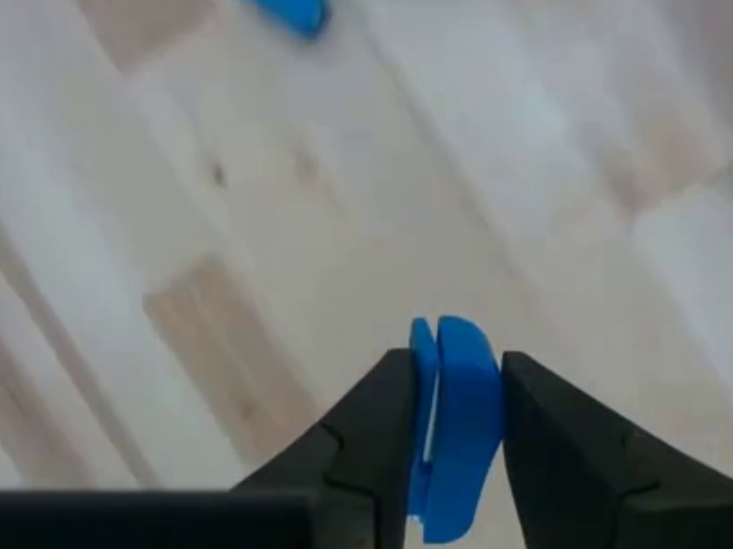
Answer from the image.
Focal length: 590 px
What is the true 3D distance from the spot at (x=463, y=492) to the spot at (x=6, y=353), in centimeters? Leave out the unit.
22.3
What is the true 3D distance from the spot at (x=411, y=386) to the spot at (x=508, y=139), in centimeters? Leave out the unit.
14.5
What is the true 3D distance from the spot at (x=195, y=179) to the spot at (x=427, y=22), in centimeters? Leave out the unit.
10.5
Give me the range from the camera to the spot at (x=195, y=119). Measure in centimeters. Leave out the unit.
22.7
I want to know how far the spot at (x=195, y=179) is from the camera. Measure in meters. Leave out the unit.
0.230
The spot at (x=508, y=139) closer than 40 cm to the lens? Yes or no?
Yes
